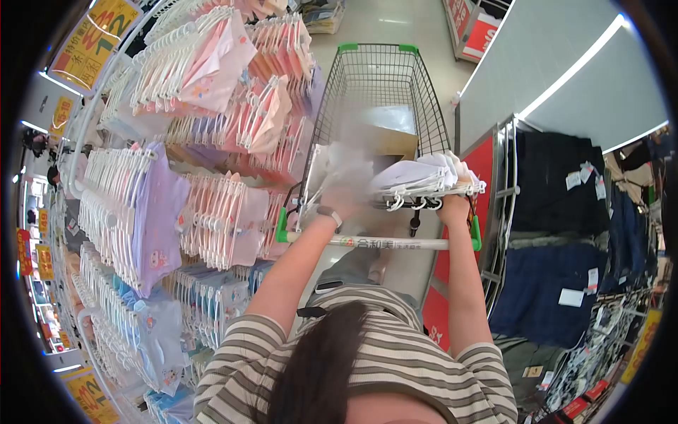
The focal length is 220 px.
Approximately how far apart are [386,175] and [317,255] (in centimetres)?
37.2

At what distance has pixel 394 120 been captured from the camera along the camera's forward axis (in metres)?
1.030

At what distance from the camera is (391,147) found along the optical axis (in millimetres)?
1032

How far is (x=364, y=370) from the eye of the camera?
18.7 centimetres

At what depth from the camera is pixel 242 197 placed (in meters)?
0.604

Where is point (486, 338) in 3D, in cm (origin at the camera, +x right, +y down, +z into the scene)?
(24.5, 23.1, 27.0)

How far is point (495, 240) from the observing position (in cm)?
64.2

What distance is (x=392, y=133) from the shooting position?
1033mm

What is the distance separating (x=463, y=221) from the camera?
47.8cm

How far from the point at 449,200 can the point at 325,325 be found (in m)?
0.444

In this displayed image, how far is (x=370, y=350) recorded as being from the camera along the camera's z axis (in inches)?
8.56

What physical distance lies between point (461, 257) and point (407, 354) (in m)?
0.282

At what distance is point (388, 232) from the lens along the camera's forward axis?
171.8 cm

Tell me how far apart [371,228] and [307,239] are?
4.409 ft

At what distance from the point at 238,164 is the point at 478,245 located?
3.486 feet

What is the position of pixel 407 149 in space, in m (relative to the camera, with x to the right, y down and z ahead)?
(0.302, -0.279, 1.026)

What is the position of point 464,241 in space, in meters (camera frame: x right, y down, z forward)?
(0.271, 0.081, 0.447)
